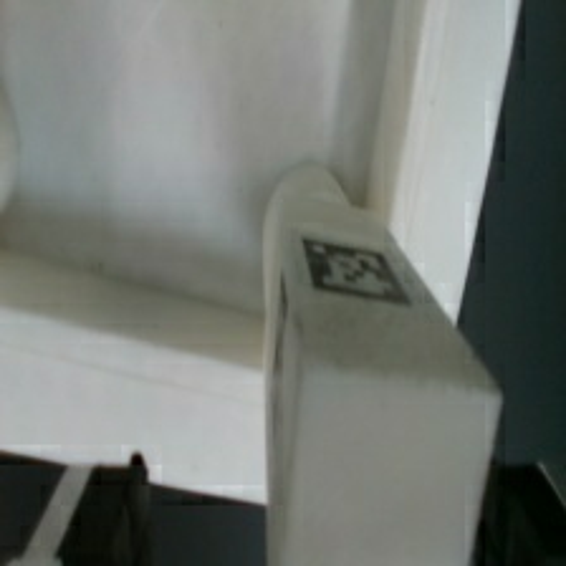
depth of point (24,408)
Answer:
Approximately 0.119 metres.
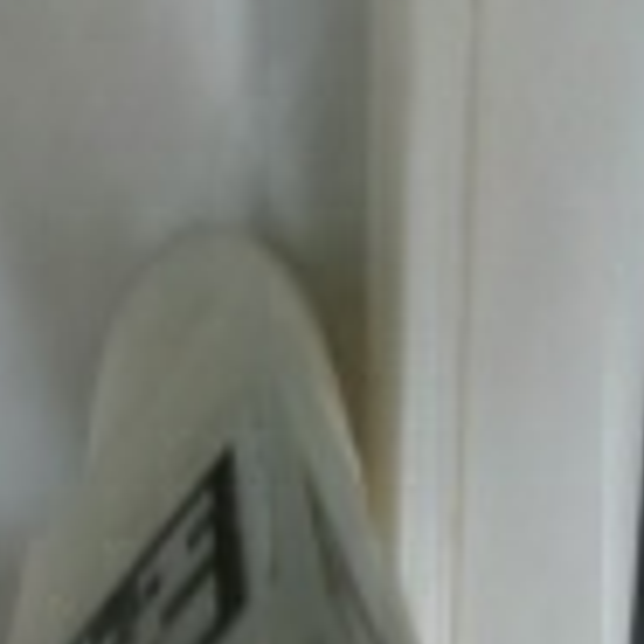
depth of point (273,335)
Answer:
Approximately 0.115 metres.
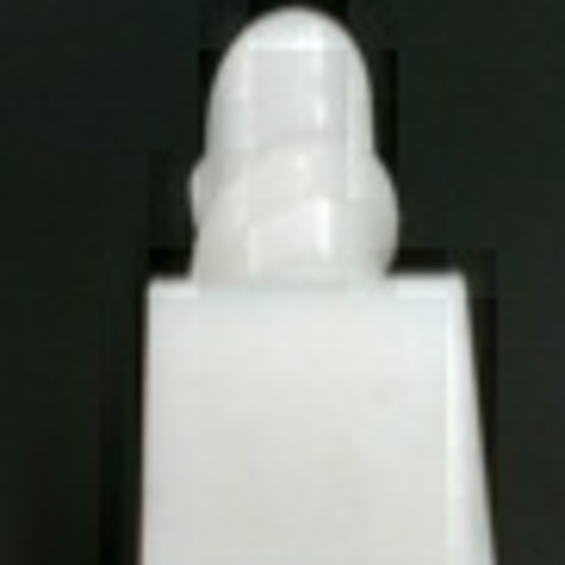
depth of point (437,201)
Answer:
Approximately 0.137 metres.
